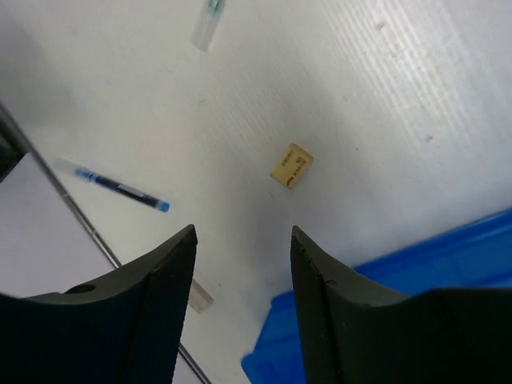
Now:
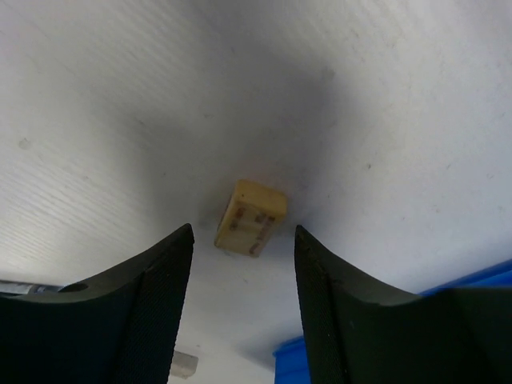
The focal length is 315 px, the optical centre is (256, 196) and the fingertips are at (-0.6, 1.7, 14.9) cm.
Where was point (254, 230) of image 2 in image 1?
[294, 167]
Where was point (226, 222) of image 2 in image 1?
[279, 162]
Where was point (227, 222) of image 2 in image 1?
[280, 161]
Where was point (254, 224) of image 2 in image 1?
[295, 163]
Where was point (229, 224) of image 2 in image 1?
[281, 162]
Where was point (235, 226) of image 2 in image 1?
[285, 162]
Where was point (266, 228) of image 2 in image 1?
[300, 167]
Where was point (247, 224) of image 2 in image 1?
[291, 162]
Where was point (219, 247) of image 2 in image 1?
[272, 176]
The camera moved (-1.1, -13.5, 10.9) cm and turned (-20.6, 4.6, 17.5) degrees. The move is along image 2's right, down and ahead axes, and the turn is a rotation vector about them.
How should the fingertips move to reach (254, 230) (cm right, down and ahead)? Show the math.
Same point in image 1: (294, 167)
Lens distortion: small
Corrected for the turn = (294, 167) rotated by (20.6, -4.6, -17.5) degrees = (241, 38)
Parallax in y = 38 - 230 = -192 px
Pixels from centre = 38 - 196 = -158 px
Depth = (focal length × move down - pixels from centre × move ahead) / parallax = (315 × (-13.5) - (-158) × 10.9) / (-192) = (-4252.5 - (-1722.2)) / (-192) = -2530.3 / (-192) = 13.2 cm
Right of the camera = (x - centre x) × depth / focal length = (254 - 256) × 13.2 / 315 = -0.1 cm
Down from the camera = (y - centre y) × depth / focal length = (230 - 196) × 13.2 / 315 = 1.4 cm
Offset = (right, down, depth) - fingertips = (-0.1, 1.4, 13.2) - (-0.6, 1.7, 14.9) = (0.5, -0.3, -1.7) cm
Between the fingers? maybe
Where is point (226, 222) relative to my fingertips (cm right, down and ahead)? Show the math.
Same point in image 1: (279, 162)
Lens distortion: small
Corrected for the turn = (279, 162) rotated by (20.6, -4.6, -17.5) degrees = (224, 37)
Parallax in y = 37 - 222 = -185 px
Pixels from centre = 37 - 196 = -159 px
Depth = (focal length × move down - pixels from centre × move ahead) / parallax = (315 × (-13.5) - (-159) × 10.9) / (-185) = (-4252.5 - (-1733.1)) / (-185) = -2519.4 / (-185) = 13.6 cm
Right of the camera = (x - centre x) × depth / focal length = (226 - 256) × 13.6 / 315 = -1.3 cm
Down from the camera = (y - centre y) × depth / focal length = (222 - 196) × 13.6 / 315 = 1.1 cm
Offset = (right, down, depth) - fingertips = (-1.3, 1.1, 13.6) - (-0.6, 1.7, 14.9) = (-0.7, -0.6, -1.3) cm
Between the fingers? maybe
